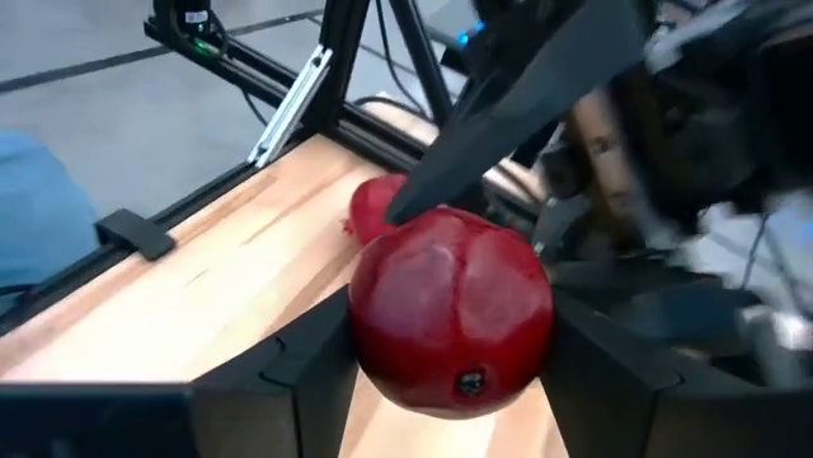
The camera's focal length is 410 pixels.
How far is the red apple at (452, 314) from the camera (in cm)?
8.5
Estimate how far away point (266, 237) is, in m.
0.381
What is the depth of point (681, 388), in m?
0.057
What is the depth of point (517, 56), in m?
0.126
